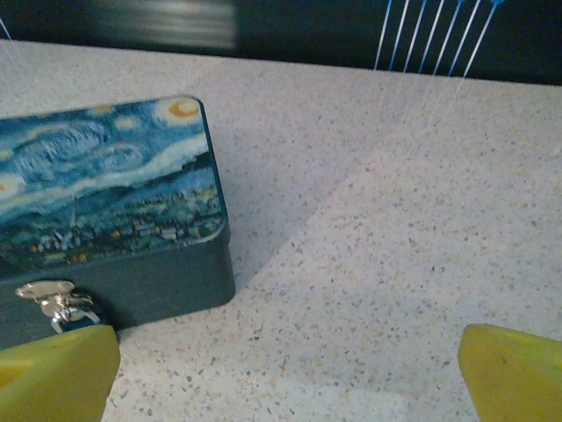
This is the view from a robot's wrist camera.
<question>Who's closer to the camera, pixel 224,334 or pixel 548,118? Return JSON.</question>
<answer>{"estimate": "pixel 224,334"}</answer>
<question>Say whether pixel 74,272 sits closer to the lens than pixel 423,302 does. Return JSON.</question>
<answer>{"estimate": true}</answer>
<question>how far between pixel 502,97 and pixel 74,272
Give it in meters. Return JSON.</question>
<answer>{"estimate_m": 0.449}</answer>
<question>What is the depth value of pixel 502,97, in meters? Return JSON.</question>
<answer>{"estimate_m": 0.389}</answer>
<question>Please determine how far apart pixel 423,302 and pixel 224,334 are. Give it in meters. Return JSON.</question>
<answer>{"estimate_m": 0.129}</answer>
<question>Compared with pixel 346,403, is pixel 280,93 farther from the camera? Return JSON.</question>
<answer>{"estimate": true}</answer>
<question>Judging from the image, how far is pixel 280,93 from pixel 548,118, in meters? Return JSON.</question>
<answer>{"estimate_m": 0.289}</answer>
